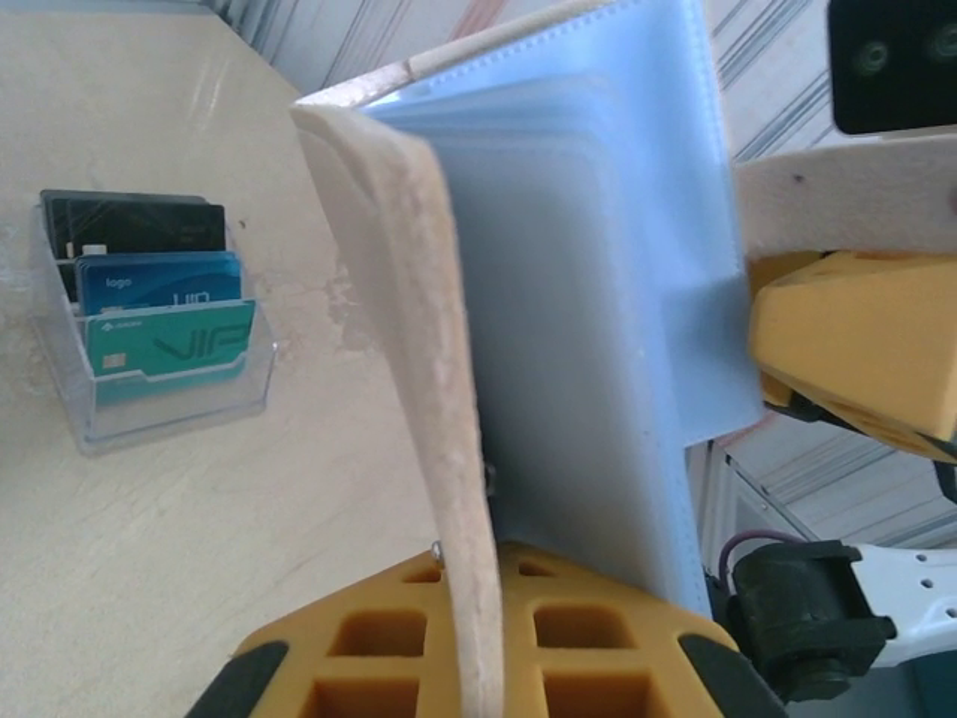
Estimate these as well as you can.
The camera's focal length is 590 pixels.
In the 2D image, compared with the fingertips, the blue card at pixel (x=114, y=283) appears higher.
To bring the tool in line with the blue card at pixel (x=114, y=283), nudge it left.
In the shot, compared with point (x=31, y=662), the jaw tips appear higher.
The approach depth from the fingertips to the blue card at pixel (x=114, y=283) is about 22 cm.
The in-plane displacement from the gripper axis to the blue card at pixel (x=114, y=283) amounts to 19 cm left and 3 cm down.
